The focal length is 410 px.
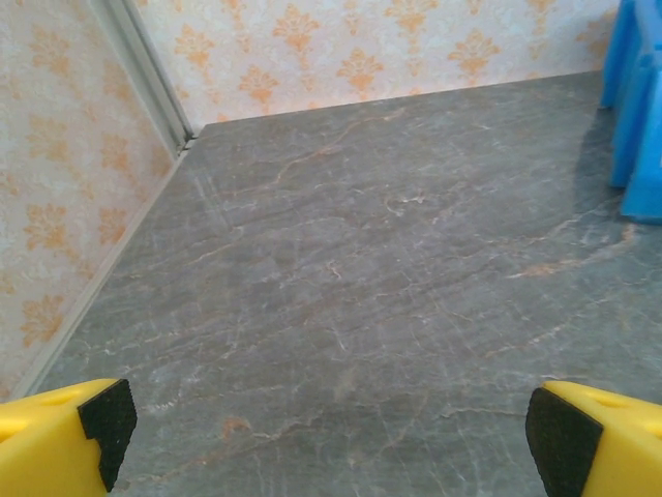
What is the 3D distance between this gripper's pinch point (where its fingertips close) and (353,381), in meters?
0.18

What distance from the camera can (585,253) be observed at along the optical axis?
29.8cm

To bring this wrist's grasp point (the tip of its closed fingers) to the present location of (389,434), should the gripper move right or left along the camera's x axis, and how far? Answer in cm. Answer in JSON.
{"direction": "right", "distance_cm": 3.6}

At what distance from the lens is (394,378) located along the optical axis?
260 mm

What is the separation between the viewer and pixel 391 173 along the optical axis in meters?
0.42

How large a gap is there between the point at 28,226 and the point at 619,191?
0.54m

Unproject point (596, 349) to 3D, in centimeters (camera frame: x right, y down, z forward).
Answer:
(16.5, 6.1, 24.6)

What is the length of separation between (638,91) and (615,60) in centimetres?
13.9

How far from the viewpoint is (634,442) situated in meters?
0.06

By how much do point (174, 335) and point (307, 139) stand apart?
28.9 cm

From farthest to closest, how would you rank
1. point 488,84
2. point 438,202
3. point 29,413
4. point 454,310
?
point 488,84
point 438,202
point 454,310
point 29,413

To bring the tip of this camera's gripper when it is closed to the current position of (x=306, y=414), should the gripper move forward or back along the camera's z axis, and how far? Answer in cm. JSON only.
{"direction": "forward", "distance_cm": 16.2}

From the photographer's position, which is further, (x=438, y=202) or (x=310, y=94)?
(x=310, y=94)

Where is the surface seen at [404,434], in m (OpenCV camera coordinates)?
(0.046, 0.107, 0.235)

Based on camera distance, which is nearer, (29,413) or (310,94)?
(29,413)

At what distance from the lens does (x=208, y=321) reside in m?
0.33

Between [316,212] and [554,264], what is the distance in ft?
0.69

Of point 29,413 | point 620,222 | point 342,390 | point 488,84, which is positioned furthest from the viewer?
point 488,84

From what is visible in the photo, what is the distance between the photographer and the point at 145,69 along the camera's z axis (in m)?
0.55

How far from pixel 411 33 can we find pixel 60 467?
538 millimetres

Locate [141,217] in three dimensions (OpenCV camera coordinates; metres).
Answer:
(-0.210, -0.036, 0.460)

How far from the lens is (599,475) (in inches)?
2.81

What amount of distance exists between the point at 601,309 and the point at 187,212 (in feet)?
1.26

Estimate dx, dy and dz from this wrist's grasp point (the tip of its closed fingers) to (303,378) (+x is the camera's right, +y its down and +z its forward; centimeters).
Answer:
(-1.6, 5.2, 18.0)

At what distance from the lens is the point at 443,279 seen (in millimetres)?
308

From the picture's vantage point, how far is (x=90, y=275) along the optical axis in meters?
0.47
